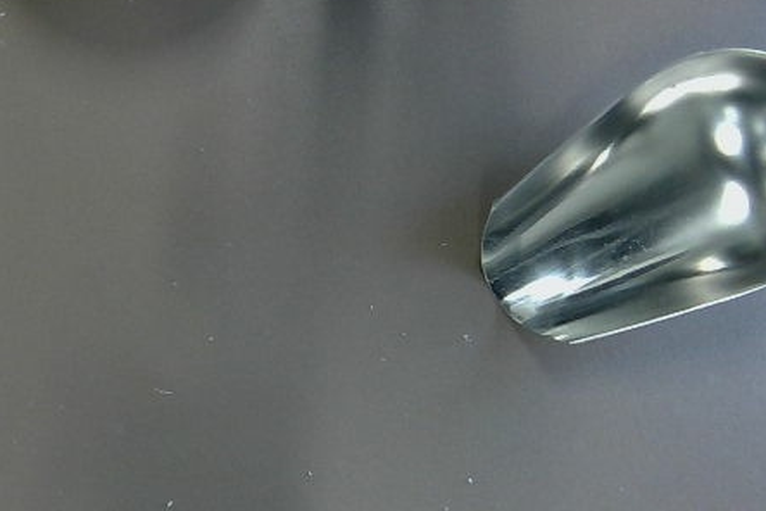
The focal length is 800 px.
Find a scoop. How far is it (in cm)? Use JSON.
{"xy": [680, 204], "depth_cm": 33.5}
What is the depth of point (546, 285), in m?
0.348
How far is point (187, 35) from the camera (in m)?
0.382
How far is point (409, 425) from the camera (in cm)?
35.8
